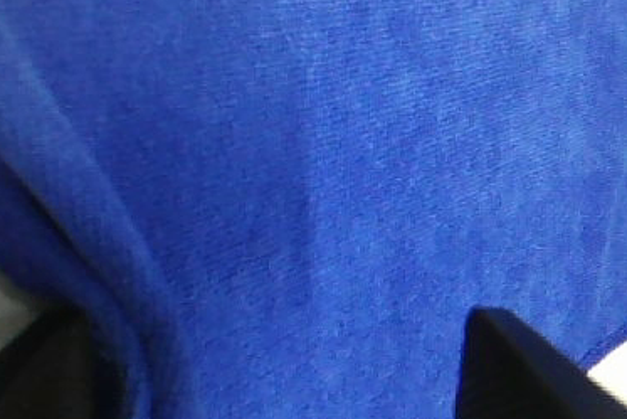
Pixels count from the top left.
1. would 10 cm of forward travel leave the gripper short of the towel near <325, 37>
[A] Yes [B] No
B
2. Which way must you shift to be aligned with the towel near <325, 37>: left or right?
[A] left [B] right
B
